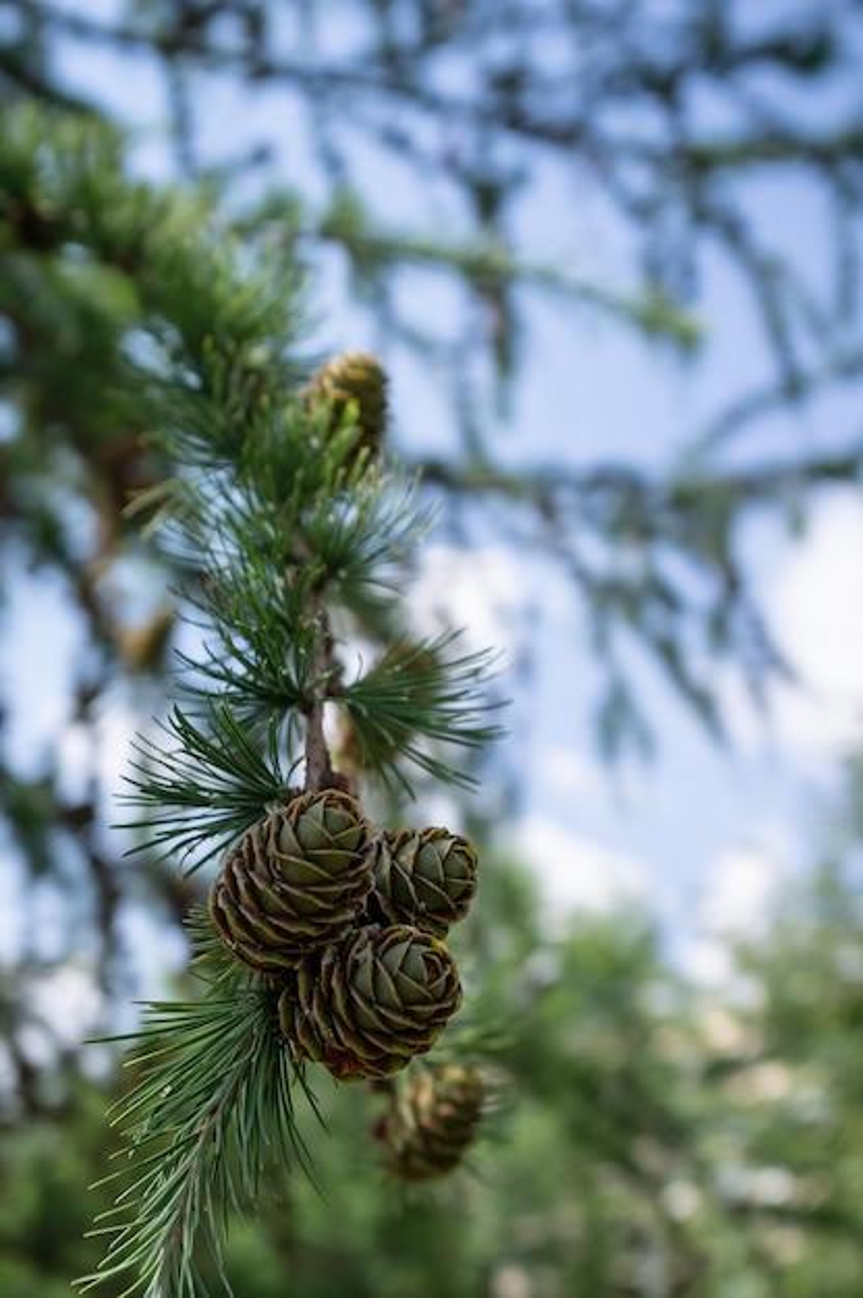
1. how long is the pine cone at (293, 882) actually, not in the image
2.9 cm
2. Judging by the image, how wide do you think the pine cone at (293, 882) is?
2.1 cm
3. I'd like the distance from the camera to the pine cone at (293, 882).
27.5 cm
